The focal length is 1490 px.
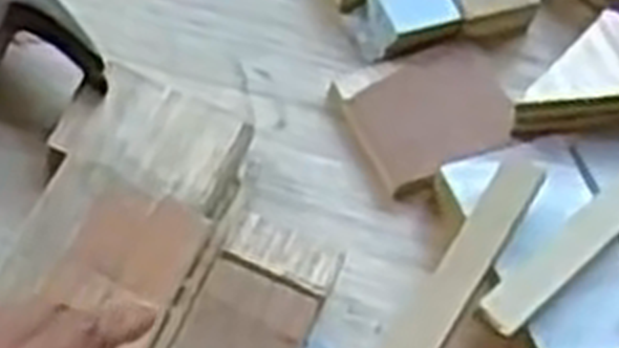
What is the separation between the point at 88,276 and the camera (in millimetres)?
531

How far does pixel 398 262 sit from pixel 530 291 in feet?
0.177

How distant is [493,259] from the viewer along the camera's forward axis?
0.555 m

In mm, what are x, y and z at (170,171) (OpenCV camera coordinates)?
(-52, -1, 562)

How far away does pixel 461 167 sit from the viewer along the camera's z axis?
0.578 metres

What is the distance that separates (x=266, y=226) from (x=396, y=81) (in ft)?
0.319

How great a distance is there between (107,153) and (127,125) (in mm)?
16

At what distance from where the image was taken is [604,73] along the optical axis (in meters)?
0.600

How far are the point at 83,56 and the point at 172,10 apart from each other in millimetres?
62

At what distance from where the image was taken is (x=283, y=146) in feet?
1.957

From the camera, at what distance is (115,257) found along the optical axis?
538 millimetres

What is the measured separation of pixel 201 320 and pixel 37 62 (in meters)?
0.131

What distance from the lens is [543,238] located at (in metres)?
0.563

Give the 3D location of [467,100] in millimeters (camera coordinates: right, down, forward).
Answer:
(63, -30, 608)

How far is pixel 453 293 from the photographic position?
1.799ft

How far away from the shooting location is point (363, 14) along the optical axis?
625 mm

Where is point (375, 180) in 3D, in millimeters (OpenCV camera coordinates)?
(25, 3, 590)

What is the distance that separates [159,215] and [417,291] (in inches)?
3.88
